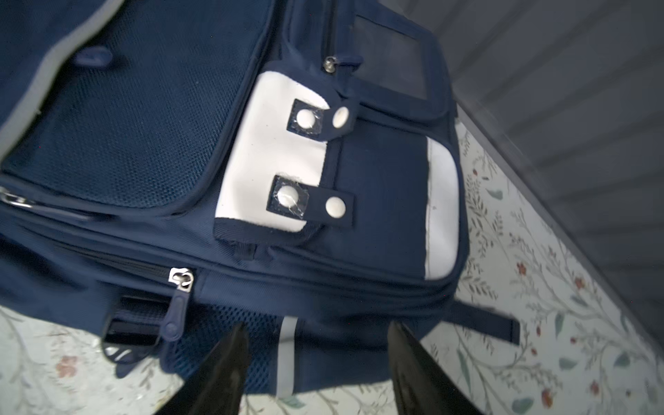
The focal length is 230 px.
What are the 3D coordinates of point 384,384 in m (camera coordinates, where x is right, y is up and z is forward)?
(0.059, -0.160, 0.218)

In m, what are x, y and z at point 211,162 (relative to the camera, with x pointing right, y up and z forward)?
(-0.067, 0.022, 0.142)

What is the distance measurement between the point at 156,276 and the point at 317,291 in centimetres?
10.0

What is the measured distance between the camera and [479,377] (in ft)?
0.79

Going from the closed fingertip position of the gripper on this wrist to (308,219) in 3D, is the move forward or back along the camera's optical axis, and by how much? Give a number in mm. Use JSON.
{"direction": "forward", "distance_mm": 58}

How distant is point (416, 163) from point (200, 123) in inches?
6.46

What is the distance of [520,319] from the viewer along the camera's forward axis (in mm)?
270

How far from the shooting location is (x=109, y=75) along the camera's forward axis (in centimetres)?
14.8

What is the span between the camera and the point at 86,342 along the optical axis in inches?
6.94

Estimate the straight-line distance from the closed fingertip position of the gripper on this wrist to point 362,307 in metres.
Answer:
0.08

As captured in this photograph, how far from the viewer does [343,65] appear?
0.674 feet

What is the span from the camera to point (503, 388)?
244mm

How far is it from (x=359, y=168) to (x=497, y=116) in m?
0.29

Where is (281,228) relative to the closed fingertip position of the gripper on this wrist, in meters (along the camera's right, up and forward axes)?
(-0.024, 0.035, 0.053)

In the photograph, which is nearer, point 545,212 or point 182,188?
point 182,188

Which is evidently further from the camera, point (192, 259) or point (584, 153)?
point (584, 153)

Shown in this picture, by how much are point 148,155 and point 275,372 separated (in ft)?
0.48

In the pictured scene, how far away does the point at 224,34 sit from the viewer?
0.572ft

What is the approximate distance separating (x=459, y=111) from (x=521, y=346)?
0.29m

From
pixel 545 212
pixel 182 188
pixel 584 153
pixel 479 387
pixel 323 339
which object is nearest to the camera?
pixel 182 188

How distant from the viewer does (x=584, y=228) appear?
32.9cm

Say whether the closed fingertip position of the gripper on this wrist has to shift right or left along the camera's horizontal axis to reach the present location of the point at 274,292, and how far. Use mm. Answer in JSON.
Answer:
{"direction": "left", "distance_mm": 29}

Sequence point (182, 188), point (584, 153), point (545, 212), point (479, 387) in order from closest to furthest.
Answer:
point (182, 188) → point (479, 387) → point (584, 153) → point (545, 212)

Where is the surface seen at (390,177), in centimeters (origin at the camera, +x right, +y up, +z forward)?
(5.4, 1.8, 18.1)

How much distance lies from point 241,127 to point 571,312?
42.7 centimetres

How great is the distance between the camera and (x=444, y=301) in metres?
0.18
